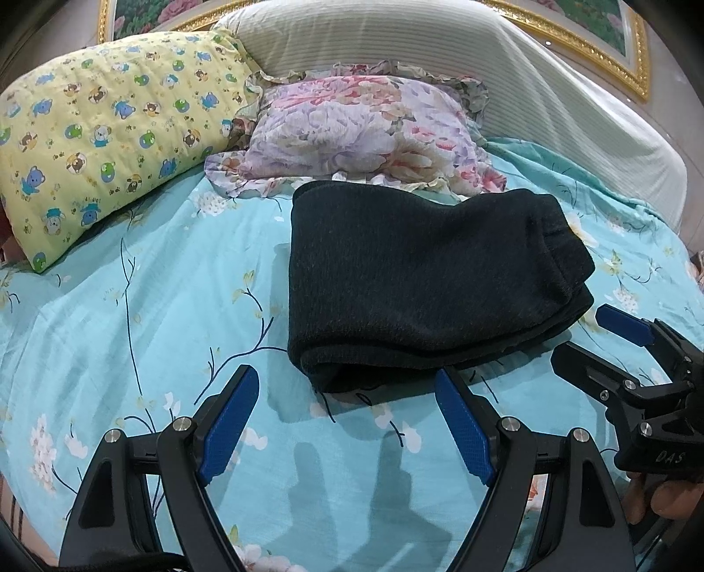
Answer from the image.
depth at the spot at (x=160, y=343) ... 17.3 centimeters
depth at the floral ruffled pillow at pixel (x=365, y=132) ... 33.4 centimeters
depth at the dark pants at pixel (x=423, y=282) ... 16.4 centimeters
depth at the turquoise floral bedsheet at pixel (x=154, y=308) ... 19.4 centimeters
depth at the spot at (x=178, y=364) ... 16.4 centimeters
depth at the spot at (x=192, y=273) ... 22.8 centimeters
